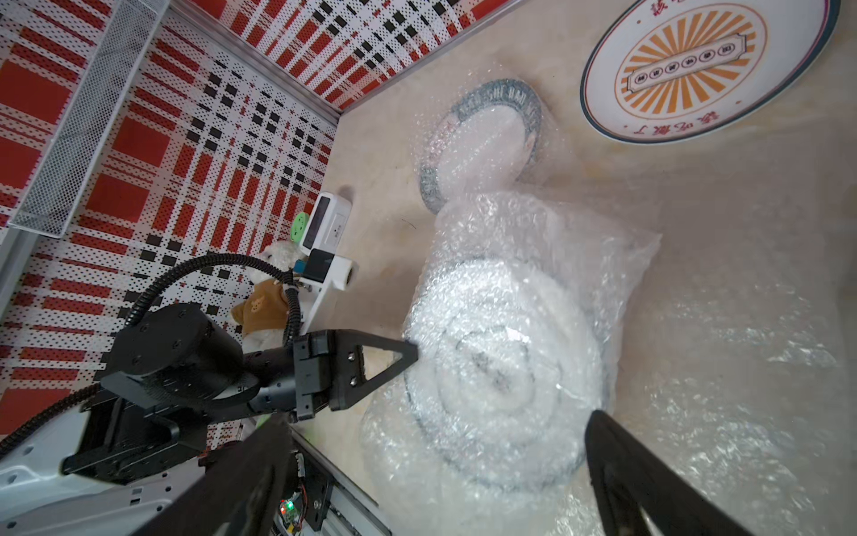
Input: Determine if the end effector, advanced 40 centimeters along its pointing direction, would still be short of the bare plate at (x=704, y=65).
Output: No
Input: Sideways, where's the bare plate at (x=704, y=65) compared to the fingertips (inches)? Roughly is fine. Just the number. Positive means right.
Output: 10
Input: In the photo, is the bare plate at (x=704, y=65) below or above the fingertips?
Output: Above
